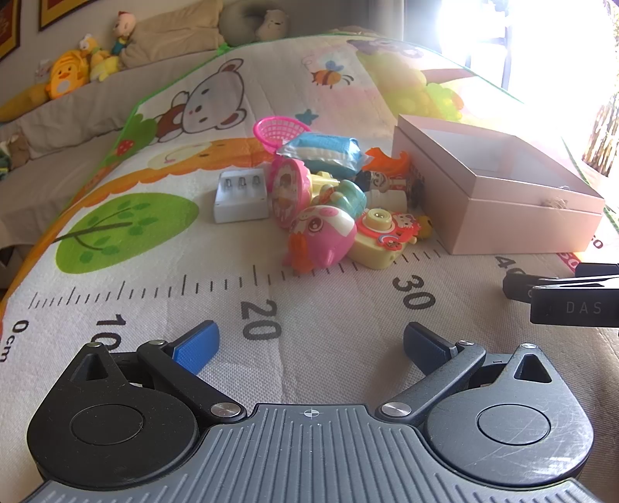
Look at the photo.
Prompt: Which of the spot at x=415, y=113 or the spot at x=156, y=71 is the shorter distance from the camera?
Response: The spot at x=415, y=113

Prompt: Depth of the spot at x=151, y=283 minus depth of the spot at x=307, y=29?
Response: -850 mm

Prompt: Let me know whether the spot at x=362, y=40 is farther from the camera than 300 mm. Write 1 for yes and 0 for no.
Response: 1

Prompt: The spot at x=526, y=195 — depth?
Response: 175 mm

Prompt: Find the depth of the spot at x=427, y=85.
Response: 460 mm

